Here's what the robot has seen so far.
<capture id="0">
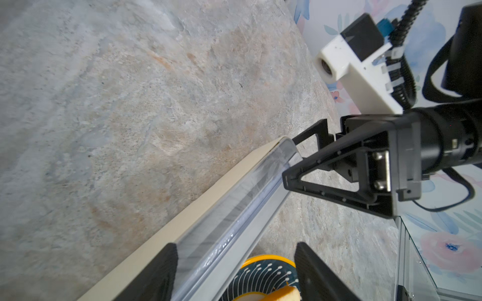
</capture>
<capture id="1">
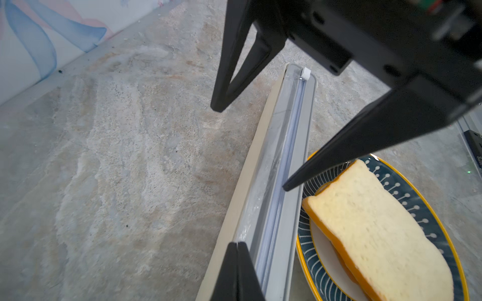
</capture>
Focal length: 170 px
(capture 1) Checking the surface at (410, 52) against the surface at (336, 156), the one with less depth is the surface at (410, 52).
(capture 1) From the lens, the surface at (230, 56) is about 11 centimetres away.
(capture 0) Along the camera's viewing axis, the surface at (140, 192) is 15 centimetres out.
